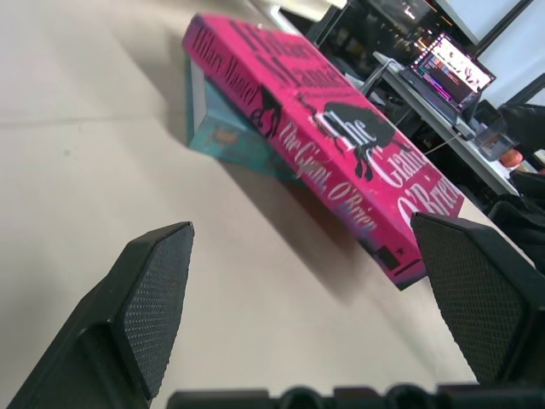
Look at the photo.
Operator: Tell me by how much pixel (387, 345) is farther from the camera than pixel (318, 337).
Robot: 3.0 centimeters
Operator: Estimate the camera's range to pixel (433, 46).
Robot: 140.0 centimeters
Operator: hey which is further back, pixel (304, 278) or pixel (155, 25)
Robot: Pixel (155, 25)
Operator: Tell me how far it is between pixel (155, 25) and pixel (387, 345).
Robot: 34.3 centimeters
Operator: I'd like the distance from the camera to pixel (329, 204).
Robot: 21.4 centimeters
